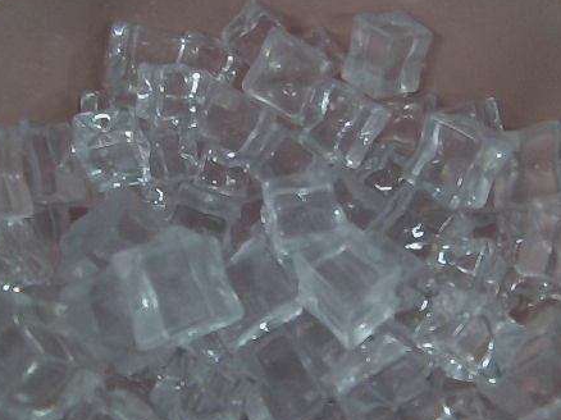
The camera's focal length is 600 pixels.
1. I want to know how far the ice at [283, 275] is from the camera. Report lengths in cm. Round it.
I'd estimate 16 centimetres.
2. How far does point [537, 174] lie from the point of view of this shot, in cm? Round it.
Roughly 18 centimetres.
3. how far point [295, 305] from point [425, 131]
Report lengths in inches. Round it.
My estimate is 3 inches.
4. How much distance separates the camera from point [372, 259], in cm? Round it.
Maybe 16 centimetres.
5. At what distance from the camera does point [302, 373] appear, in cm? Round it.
The camera is 16 centimetres from point [302, 373].
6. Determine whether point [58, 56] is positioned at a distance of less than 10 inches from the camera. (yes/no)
yes
